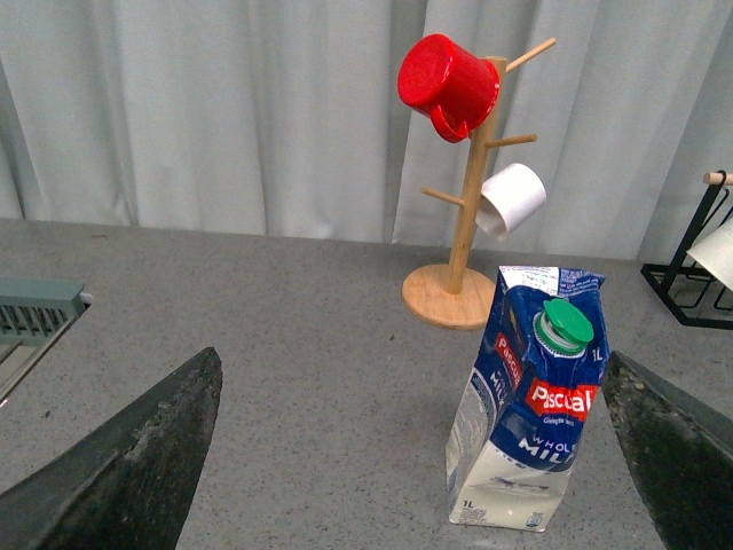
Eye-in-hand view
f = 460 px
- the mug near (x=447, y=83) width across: 9.4 cm
